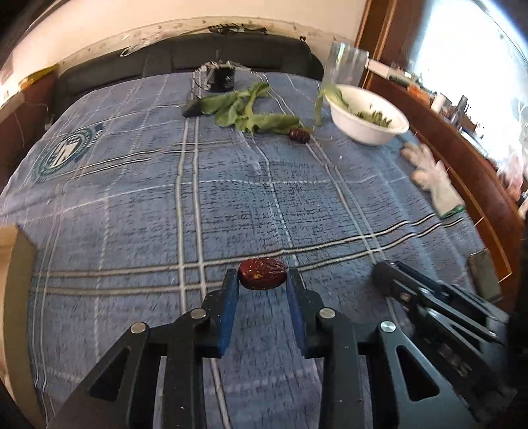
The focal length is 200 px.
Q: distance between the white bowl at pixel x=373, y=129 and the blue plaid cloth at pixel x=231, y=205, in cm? 22.4 centimetres.
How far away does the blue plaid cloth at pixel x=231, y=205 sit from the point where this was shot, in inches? 6.6 inches.
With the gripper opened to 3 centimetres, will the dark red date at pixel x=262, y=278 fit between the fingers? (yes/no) Yes.
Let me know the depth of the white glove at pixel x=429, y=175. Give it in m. 0.222 metres.
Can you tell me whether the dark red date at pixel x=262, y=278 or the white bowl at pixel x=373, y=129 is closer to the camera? The dark red date.
